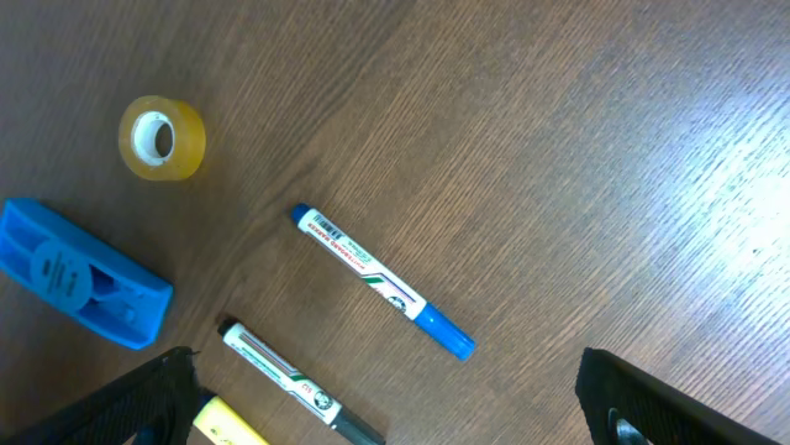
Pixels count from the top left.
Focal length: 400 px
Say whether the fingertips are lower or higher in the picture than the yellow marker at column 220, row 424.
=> higher
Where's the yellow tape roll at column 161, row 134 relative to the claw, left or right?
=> left
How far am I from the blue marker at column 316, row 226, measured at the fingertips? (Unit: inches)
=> 6.5 inches
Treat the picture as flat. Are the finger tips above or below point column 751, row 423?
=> above
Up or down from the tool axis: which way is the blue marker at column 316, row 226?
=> down
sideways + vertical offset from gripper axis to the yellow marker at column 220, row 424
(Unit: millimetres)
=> left: 124 millimetres, down: 181 millimetres
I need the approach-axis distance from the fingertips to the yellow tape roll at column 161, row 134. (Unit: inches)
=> 8.3 inches
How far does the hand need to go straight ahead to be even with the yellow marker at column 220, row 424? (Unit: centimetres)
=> 12.7 centimetres
